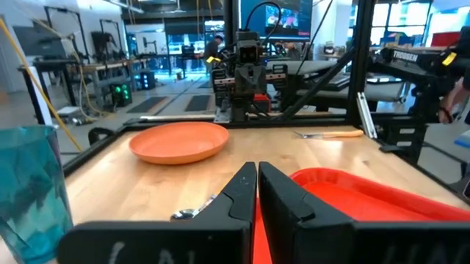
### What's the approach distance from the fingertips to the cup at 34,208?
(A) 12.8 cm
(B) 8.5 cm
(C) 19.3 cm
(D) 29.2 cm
A

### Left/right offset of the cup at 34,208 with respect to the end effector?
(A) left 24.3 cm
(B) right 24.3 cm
A

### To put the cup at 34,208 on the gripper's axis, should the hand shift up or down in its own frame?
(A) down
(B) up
A

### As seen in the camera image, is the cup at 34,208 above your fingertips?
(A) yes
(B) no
B

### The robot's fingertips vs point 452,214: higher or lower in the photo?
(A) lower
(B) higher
B

